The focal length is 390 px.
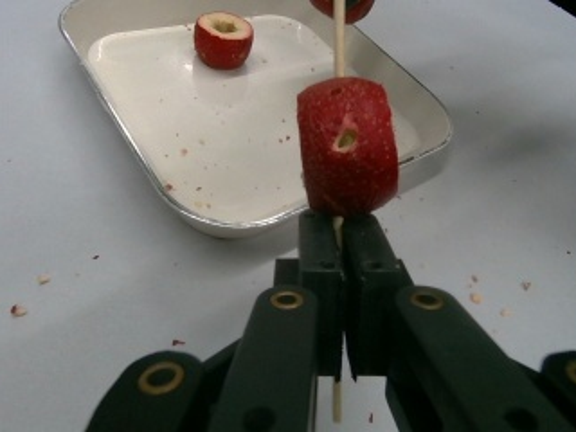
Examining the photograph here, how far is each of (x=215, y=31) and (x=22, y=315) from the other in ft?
0.471

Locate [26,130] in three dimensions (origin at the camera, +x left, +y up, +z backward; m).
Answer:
(0.103, 0.034, -0.154)

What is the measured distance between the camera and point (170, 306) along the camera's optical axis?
4.97 inches

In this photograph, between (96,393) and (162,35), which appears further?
(162,35)

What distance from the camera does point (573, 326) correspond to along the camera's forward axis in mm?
158

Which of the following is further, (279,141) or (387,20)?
(387,20)

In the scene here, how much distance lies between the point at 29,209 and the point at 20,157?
0.083ft

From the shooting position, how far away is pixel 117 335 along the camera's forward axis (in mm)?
118

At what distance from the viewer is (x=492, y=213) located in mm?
188

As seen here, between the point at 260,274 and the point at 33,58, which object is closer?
the point at 260,274

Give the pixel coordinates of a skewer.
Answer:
[339, 36]

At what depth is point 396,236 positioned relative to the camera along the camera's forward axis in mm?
166

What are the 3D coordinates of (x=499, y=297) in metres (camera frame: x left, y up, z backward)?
(-0.087, -0.034, -0.158)

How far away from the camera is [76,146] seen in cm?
15.5

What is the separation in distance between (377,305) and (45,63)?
186mm

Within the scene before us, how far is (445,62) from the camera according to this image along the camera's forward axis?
27.1cm

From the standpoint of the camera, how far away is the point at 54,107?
165 millimetres

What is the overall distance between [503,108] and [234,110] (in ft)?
0.585
